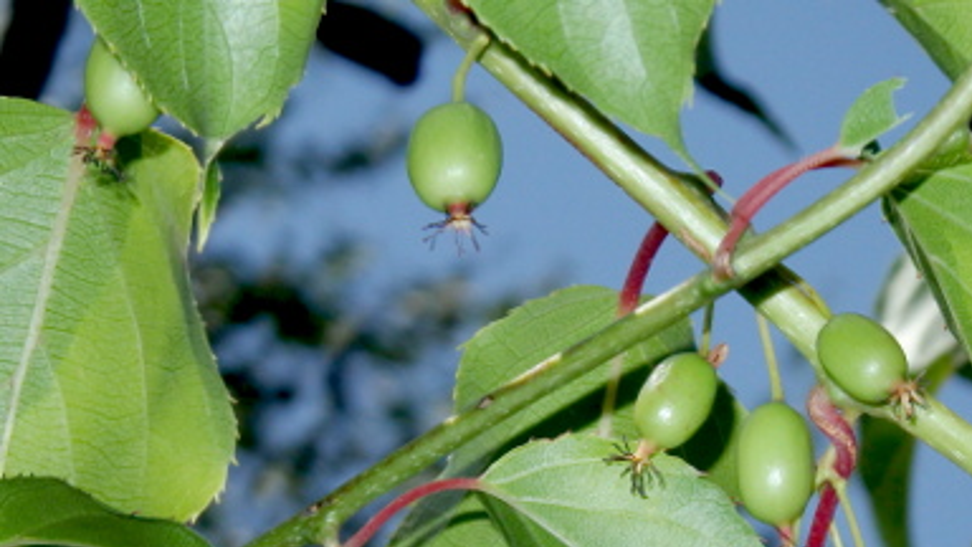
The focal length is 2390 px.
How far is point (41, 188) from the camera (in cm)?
47.7
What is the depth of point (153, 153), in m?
0.48
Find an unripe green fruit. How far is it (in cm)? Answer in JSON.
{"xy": [775, 464], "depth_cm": 41.2}
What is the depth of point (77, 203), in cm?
47.7
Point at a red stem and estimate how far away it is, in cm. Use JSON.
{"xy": [401, 505], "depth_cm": 42.7}
